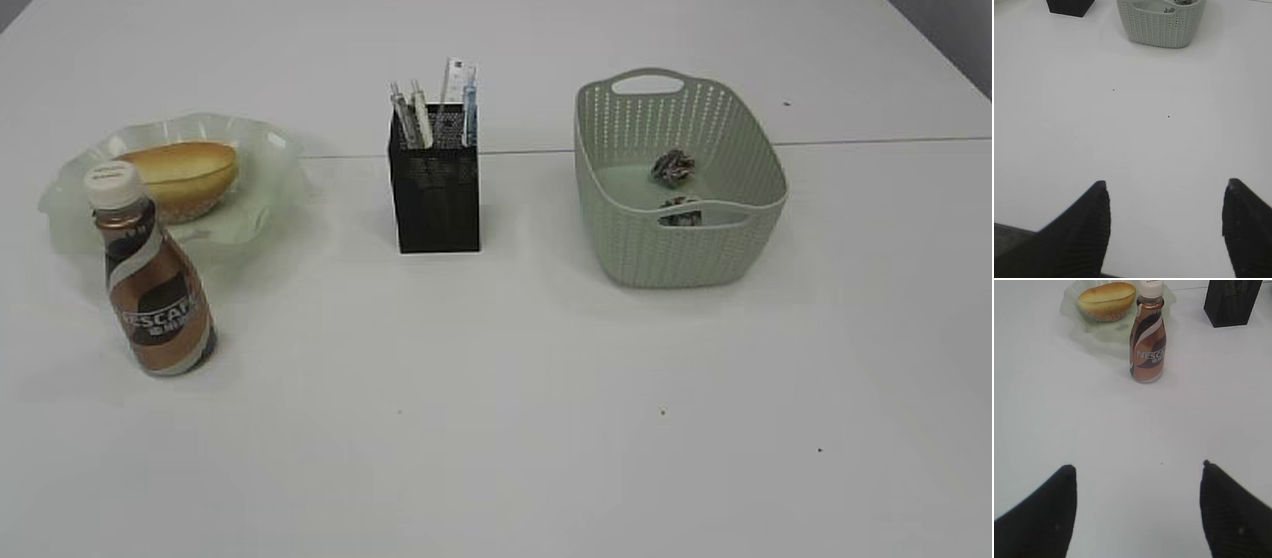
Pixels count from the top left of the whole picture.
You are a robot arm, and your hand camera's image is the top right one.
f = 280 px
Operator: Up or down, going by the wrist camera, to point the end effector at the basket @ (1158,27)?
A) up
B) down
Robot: A)
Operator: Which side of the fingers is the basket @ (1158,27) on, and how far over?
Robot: left by 0.3 cm
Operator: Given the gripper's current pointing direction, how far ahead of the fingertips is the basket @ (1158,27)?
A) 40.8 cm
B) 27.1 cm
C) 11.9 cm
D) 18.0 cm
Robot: A)
